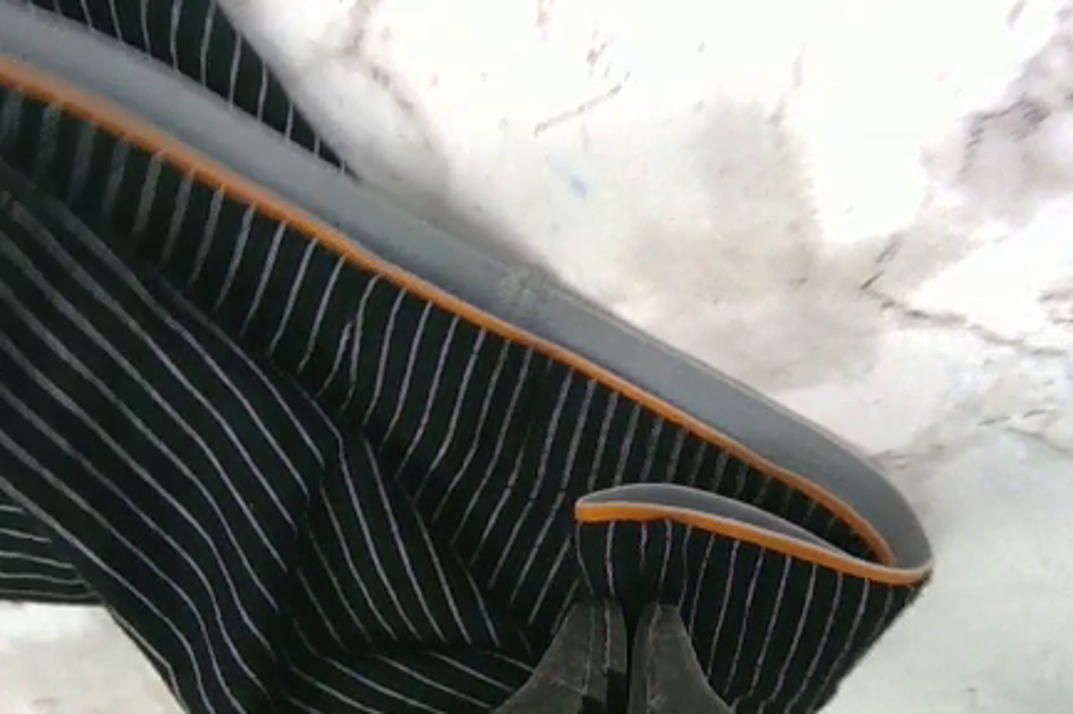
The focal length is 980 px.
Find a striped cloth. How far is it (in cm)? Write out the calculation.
Position in the image: (167, 410)
Edge pixels: (185, 708), (404, 277)
Apparent size = sqrt((404 - 185)^2 + (708 - 277)^2) = 483 px
Actual size ≈ 8.7 cm
Distance from the camera = focal length * actual size / apparent size = 980 * 8.7 / 483 = 17.7 cm
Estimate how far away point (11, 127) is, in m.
0.156
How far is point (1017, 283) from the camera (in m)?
0.173
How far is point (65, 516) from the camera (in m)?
0.164
